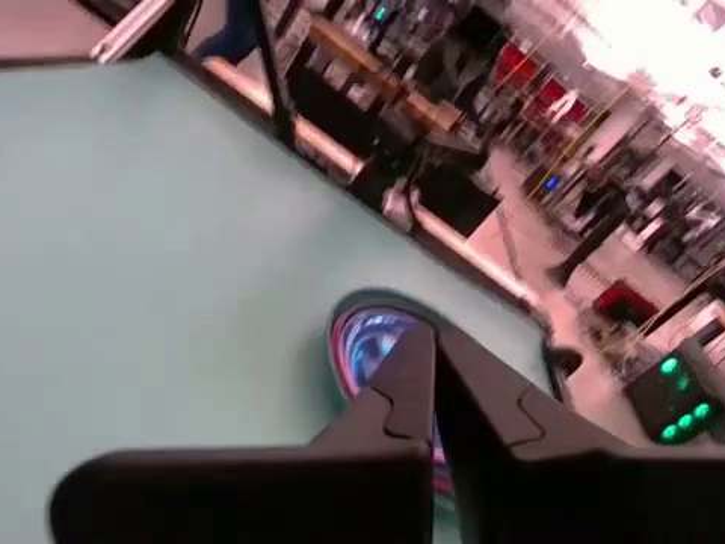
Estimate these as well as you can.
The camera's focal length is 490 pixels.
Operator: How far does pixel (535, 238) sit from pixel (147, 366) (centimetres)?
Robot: 495.5 cm
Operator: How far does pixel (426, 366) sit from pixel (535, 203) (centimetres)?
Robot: 523.6 cm
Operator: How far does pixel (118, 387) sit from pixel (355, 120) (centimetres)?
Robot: 170.0 cm
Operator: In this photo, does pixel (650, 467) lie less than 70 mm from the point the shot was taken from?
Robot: Yes
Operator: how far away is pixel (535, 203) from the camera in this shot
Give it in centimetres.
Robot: 496.2 cm
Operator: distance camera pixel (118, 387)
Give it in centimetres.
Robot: 31.4 cm
